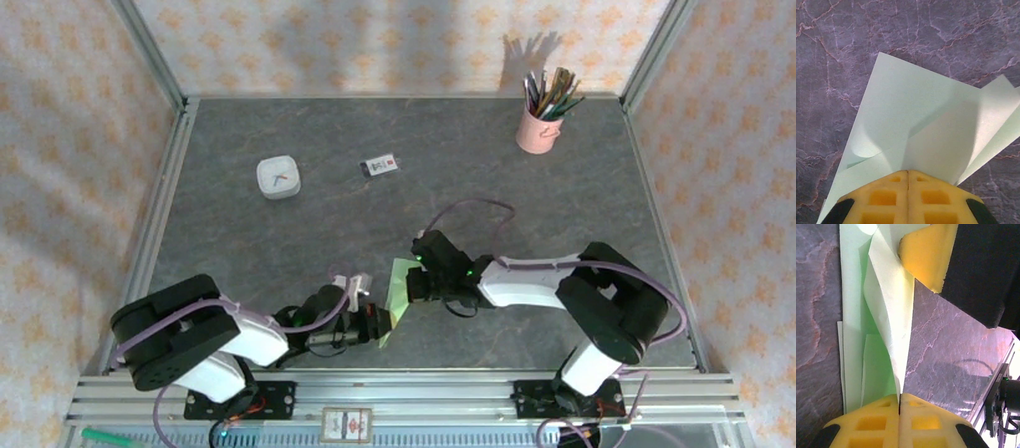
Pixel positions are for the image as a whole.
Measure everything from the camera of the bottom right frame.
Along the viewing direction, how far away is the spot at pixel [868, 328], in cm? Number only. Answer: 9.1
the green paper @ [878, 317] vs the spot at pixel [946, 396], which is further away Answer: spot at pixel [946, 396]
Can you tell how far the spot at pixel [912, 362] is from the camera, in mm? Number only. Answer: 125
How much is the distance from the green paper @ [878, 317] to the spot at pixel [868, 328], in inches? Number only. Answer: 0.3
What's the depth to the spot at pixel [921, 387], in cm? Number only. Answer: 13.5
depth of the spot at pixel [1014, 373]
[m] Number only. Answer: 0.587
